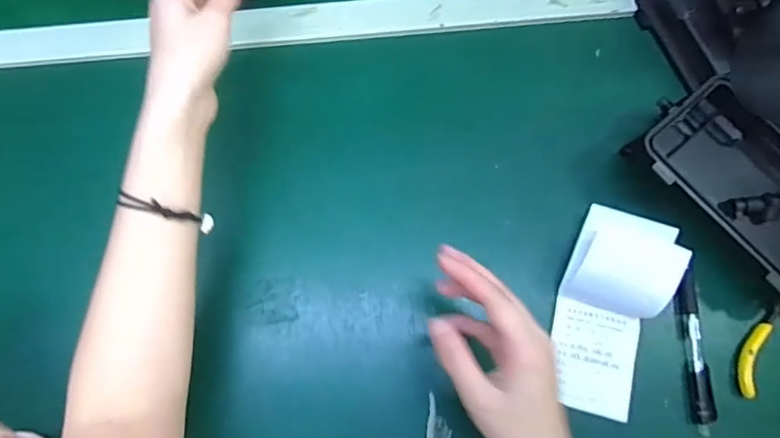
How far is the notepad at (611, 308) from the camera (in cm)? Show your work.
Opposite edges: (644, 217), (572, 409)
Physical span ≈ 16.5 cm
Apparent span = √((644 - 572)² + (409 - 217)²) = 205 px
Focal length ≈ 530 px
Depth = focal length × physical span / apparent span = 530 × 16.5 / 205 = 42.7 cm
